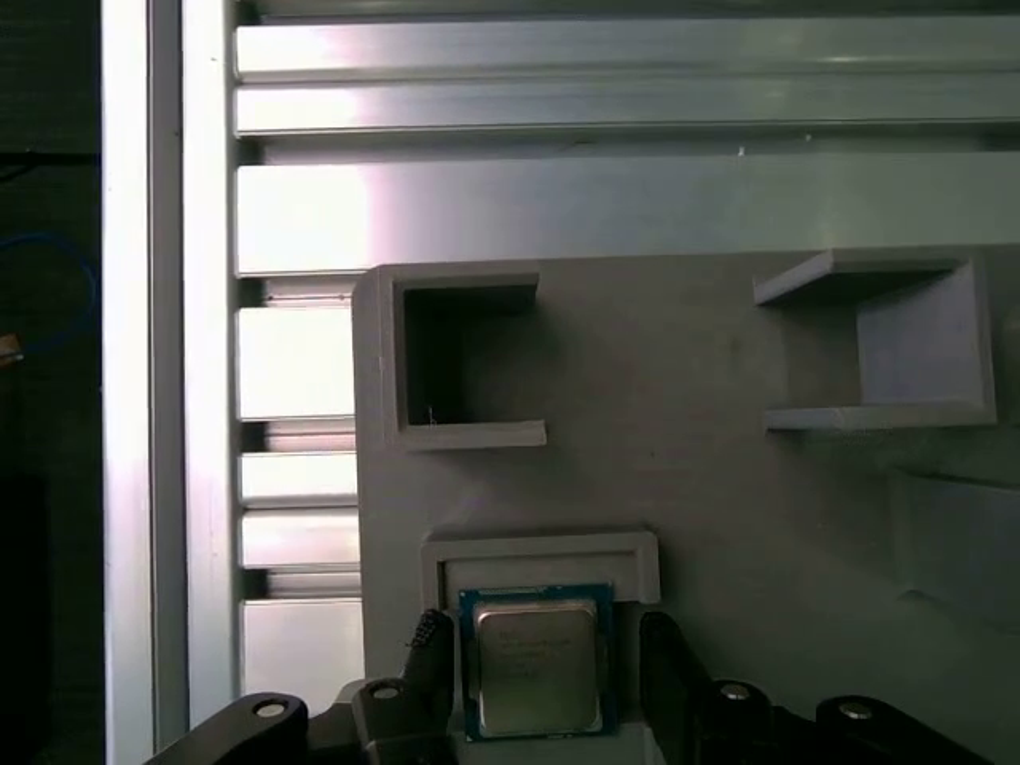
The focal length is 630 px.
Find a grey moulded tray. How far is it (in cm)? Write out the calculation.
Pixel: (894, 319)
Opposite edges: (785, 343), (989, 334)
Size in pixels = sqrt((989 - 785)^2 + (343 - 334)^2) = 204 px
Real size ≈ 4.7 cm
Depth = focal length * real size / size in pixels = 630 * 4.7 / 204 = 14.5 cm
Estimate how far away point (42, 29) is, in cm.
104.2
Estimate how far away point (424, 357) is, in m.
0.149
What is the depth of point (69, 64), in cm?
104.2
